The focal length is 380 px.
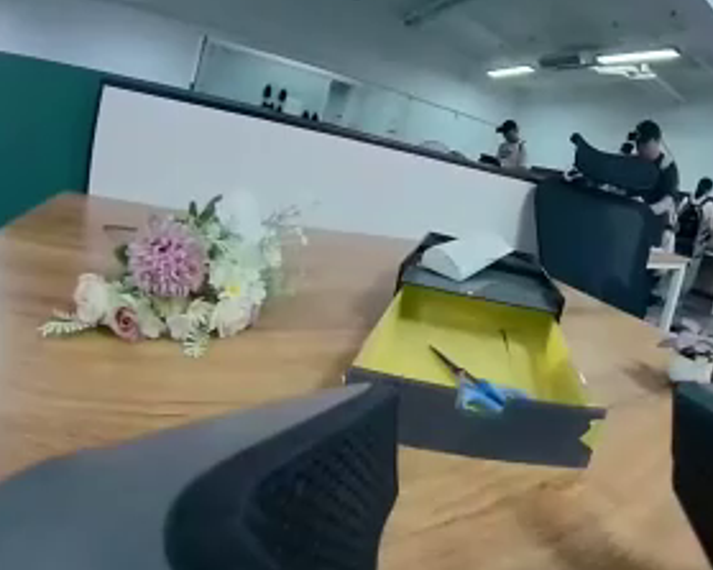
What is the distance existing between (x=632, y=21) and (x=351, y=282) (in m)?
4.62

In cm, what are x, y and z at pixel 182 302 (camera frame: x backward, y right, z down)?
(-37.7, -15.7, 1.9)

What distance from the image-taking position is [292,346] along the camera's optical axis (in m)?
0.41

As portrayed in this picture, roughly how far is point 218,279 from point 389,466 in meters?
0.33

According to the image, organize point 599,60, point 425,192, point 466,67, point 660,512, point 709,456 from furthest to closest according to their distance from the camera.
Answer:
point 466,67 > point 599,60 > point 425,192 > point 660,512 > point 709,456

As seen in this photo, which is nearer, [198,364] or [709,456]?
[709,456]

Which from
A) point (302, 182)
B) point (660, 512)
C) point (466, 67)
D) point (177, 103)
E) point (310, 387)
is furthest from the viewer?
point (466, 67)

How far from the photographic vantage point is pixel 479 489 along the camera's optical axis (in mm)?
246

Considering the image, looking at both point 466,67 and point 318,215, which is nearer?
point 318,215

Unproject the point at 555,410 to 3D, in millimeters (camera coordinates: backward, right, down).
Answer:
(-249, 131, 95)

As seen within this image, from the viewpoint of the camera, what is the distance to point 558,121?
183.90 inches

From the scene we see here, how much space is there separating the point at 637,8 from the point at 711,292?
341.4cm

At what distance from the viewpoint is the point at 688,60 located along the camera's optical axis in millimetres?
2828

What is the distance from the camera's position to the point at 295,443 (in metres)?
0.07

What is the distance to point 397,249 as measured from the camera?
849 mm

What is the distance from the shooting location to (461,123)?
16.992 feet

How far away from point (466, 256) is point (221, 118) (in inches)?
22.38

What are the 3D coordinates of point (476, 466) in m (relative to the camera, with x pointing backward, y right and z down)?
(-0.268, 0.076, 0.133)

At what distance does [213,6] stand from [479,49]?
3.54 meters

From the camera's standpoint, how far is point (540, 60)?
417.6cm

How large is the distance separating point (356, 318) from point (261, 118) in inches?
19.99

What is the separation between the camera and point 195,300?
0.38 metres

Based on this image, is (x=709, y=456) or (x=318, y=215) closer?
(x=709, y=456)
